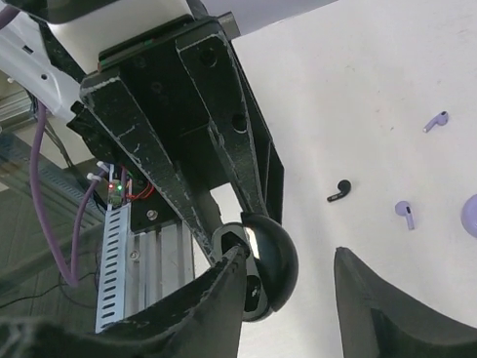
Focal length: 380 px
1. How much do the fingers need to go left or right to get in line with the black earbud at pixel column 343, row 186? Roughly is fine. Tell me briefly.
Approximately 6 centimeters right.
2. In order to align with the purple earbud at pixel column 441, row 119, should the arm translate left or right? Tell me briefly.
Hmm, right.
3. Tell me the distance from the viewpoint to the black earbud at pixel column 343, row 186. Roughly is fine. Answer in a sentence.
Its depth is about 43 centimeters.
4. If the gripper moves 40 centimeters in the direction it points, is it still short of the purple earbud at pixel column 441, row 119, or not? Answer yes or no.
no
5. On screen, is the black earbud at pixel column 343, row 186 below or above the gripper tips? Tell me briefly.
The black earbud at pixel column 343, row 186 appears above the gripper tips in the frame.
